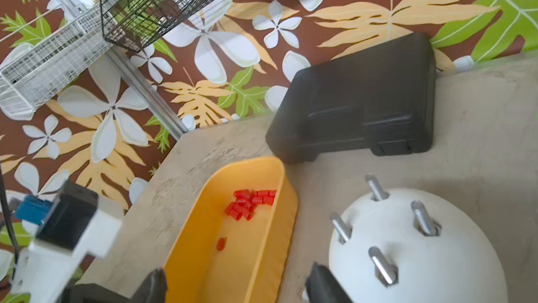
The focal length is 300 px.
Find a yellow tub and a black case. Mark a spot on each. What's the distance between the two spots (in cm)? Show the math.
Yellow tub: pixel (221, 285), depth ≈ 41.1 cm
Black case: pixel (359, 101), depth ≈ 40.9 cm
Difference across the image ≈ 30.4 cm
Depth difference = 41.1 − 40.9 = 0.2 cm
Total distance = √(difference across the image² + depth difference²) = √(30.4² + 0.2²) = 30.4 cm
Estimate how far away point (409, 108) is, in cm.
34.8
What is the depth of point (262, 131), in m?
0.64
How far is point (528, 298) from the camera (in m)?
0.23
